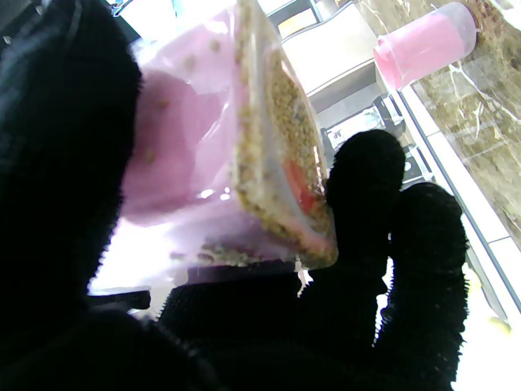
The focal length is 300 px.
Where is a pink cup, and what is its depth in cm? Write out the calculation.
Pixel: (433, 41)
Opposite edges: (415, 21), (438, 69)
Size in pixels = √((438 - 415)² + (69 - 21)²) = 53 px
Physical size ≈ 5.7 cm
Distance from the camera = focal length × physical size / size in pixels = 300 × 5.7 / 53 = 32.3 cm
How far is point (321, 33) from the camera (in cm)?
86.9
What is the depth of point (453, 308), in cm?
9.3
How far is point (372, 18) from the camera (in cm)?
67.6
